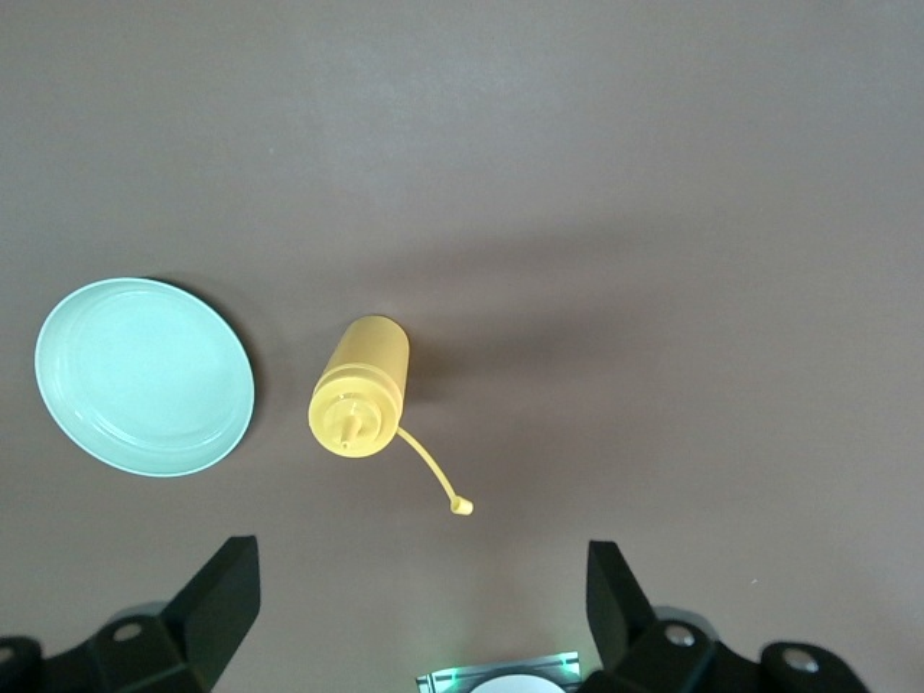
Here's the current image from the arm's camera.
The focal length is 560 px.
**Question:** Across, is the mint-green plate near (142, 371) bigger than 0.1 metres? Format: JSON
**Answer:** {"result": true}

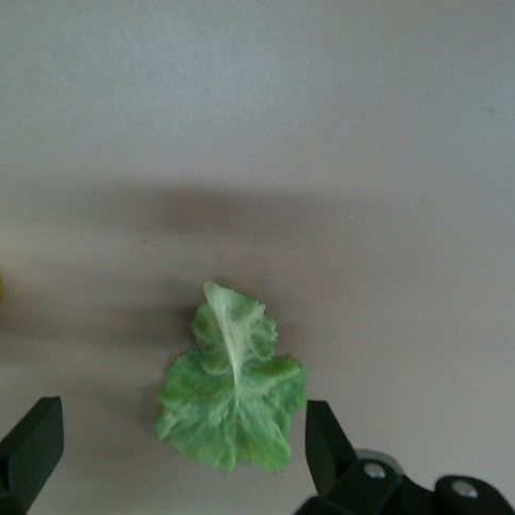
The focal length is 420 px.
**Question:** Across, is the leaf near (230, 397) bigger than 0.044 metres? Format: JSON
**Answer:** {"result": true}

